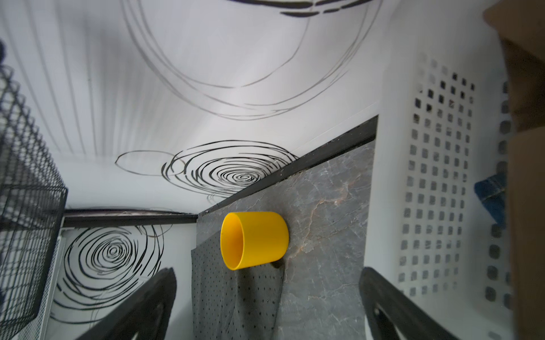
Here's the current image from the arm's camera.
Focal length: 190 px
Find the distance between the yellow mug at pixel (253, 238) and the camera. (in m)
0.291 m.
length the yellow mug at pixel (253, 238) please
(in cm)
12.1 cm.
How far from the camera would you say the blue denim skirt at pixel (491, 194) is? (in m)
0.154 m.
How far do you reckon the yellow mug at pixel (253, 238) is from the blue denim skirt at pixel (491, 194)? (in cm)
25.7 cm.
